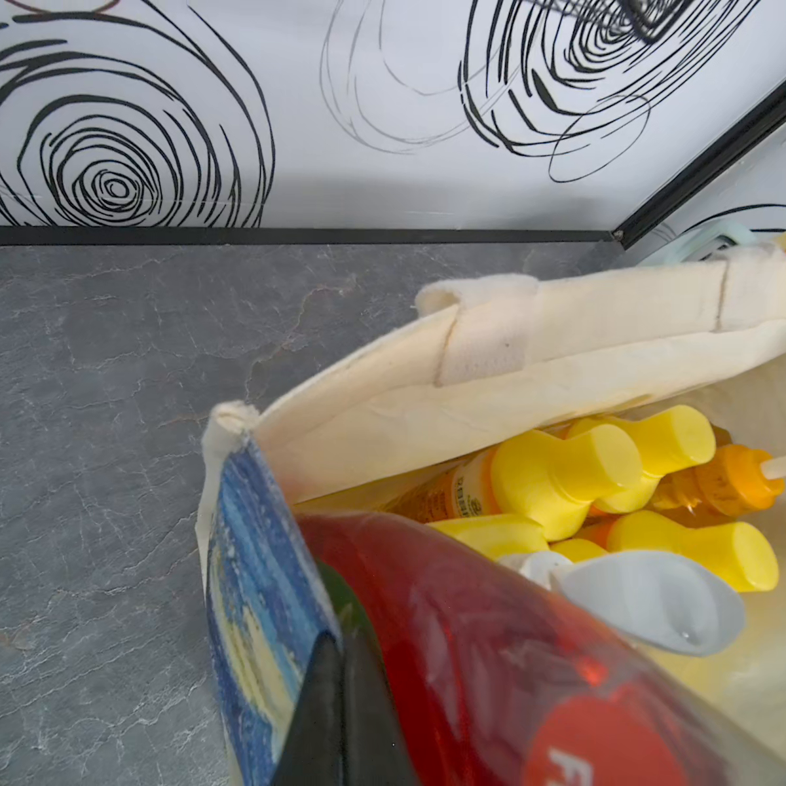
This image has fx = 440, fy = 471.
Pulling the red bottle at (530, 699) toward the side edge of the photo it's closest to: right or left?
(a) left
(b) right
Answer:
(b)
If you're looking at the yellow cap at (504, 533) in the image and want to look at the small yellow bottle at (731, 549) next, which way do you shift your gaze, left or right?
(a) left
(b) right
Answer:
(b)
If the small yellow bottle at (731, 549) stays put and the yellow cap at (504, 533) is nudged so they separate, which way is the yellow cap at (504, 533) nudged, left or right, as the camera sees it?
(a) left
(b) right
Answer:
(a)
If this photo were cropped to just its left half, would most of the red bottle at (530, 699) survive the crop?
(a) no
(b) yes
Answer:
(a)
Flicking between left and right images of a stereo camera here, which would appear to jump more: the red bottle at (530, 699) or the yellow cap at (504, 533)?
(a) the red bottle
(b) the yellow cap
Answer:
(a)
